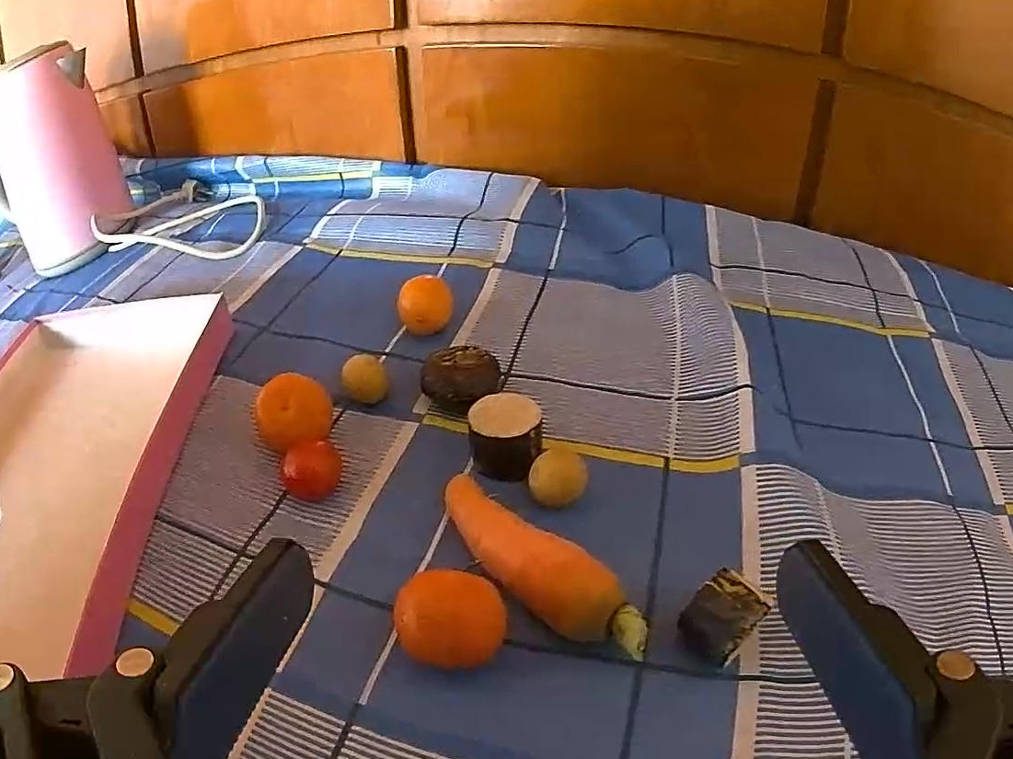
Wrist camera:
Input: Which one is less deep in the scene, the cut dark cylinder or the dark chunk?
Output: The dark chunk.
Input: I need the width of the cut dark cylinder.
Output: 33 mm.
Input: Which is nearer in depth, the carrot or the dark round fruit?
Output: The carrot.
Input: Nearer to camera: the mandarin, or the blue checked cloth?
Output: The mandarin.
Input: What's the depth of the tomato in this frame?
Output: 240 mm.
